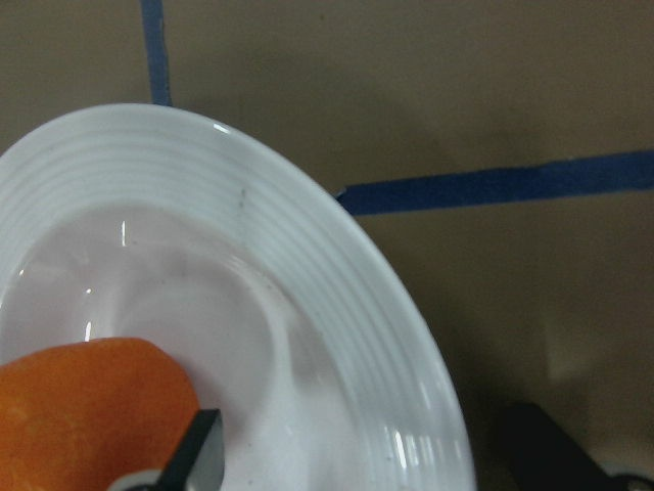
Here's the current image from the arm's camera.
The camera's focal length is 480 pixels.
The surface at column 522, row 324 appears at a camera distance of 5.3in.
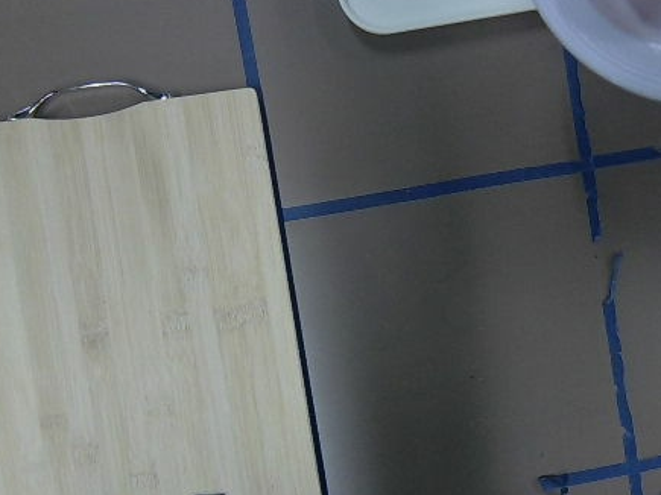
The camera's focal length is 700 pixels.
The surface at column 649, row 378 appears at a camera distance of 20.8in.
